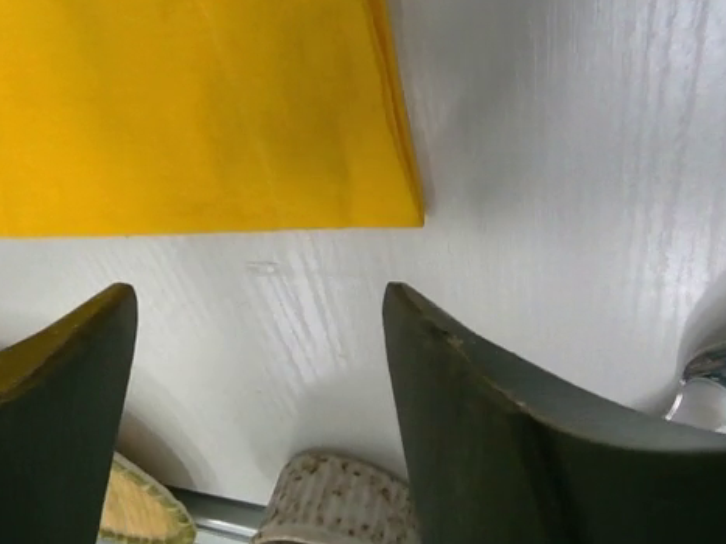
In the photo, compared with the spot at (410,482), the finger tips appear higher.
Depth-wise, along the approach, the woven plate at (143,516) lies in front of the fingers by 0.4 inches.
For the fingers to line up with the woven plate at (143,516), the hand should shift 2.9 inches to the left.
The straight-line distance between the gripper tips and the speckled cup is 5.2 inches.
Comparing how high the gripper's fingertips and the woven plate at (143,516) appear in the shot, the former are higher.
